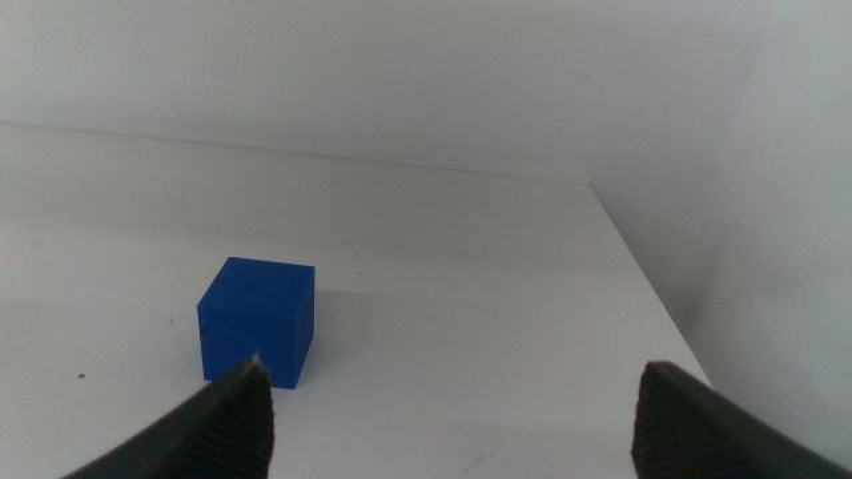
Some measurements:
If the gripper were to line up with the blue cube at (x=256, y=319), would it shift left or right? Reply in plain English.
My answer: left.
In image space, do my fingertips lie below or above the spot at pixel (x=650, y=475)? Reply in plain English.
In the photo, the fingertips are above the spot at pixel (x=650, y=475).
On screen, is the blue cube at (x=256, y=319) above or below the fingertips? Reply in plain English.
In the camera image, the blue cube at (x=256, y=319) is above the fingertips.
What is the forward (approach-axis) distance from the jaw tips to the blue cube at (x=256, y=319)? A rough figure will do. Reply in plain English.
Still 179 mm.
